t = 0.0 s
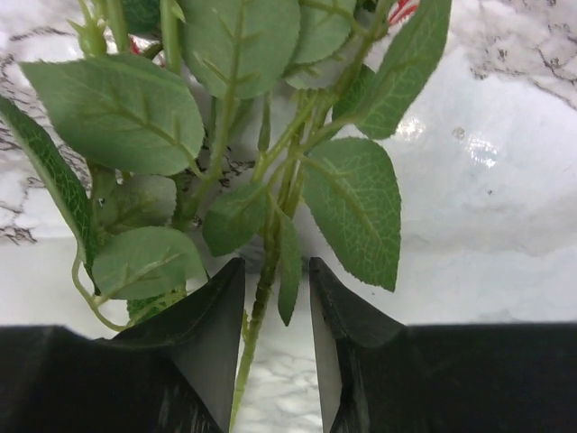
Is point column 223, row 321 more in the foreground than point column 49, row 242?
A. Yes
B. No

A.

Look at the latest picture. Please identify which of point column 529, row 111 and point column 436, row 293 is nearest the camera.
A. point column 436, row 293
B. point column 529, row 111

B.

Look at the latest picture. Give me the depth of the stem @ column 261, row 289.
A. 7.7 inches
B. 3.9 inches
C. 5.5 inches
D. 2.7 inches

C.

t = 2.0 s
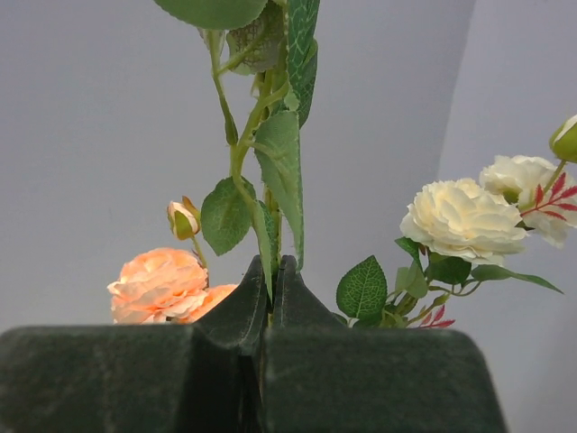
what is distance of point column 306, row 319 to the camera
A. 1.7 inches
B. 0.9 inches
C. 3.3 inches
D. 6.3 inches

C.

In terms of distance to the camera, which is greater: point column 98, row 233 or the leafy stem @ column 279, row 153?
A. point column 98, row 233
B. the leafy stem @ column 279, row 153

A.

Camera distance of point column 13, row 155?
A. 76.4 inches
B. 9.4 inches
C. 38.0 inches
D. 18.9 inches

D.

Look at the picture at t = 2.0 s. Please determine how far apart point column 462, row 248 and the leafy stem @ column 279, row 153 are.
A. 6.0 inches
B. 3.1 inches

A.

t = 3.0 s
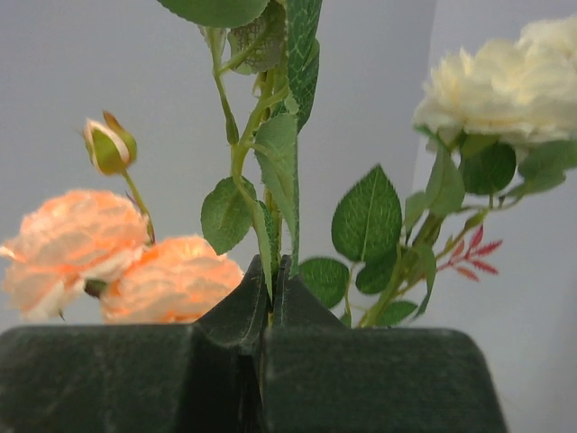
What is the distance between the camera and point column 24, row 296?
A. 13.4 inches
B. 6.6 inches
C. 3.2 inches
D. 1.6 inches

B.

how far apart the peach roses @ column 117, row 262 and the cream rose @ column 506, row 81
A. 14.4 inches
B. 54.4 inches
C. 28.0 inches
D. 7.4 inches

D.

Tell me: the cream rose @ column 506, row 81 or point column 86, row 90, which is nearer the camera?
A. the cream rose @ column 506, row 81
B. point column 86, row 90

A.

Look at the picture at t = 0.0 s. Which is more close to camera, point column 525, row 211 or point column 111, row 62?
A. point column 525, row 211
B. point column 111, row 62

B.

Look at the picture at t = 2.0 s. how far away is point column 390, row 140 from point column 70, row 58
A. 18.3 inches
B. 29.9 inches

A.

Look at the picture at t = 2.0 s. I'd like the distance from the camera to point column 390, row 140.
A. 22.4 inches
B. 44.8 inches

A.

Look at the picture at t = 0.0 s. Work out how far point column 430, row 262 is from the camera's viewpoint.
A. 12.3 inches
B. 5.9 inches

B.

